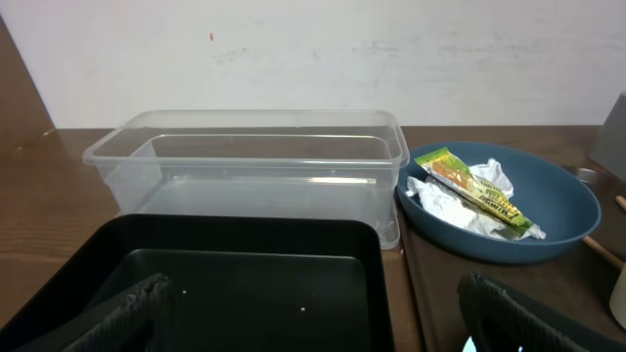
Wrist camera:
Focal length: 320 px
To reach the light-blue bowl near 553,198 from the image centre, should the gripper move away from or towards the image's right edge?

Towards

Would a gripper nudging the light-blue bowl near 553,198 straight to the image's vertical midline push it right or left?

Left

